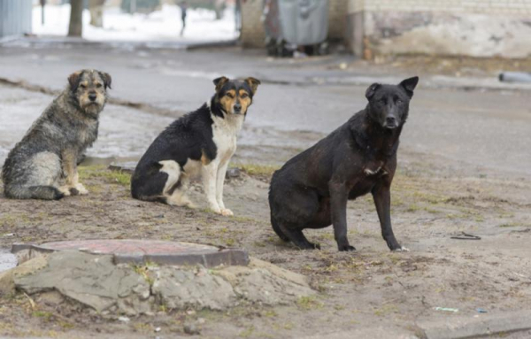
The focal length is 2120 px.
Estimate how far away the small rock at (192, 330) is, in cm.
1135.2
